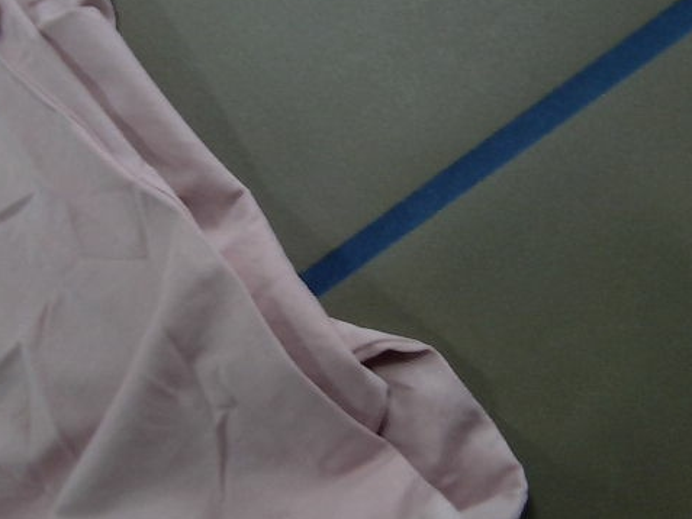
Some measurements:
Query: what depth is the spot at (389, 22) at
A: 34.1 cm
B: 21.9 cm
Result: B
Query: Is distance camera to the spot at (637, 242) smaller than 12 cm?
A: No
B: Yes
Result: A
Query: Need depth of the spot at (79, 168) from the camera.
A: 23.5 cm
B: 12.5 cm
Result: A
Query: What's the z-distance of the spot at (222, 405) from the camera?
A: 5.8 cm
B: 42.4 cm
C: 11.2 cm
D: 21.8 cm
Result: D
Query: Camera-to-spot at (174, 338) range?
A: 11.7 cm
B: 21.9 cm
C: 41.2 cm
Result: B
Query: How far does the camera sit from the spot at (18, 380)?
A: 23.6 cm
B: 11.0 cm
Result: A
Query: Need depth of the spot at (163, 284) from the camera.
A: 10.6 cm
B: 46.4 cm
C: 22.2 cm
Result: C
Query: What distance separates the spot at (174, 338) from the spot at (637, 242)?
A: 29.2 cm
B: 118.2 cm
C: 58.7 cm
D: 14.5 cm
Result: D
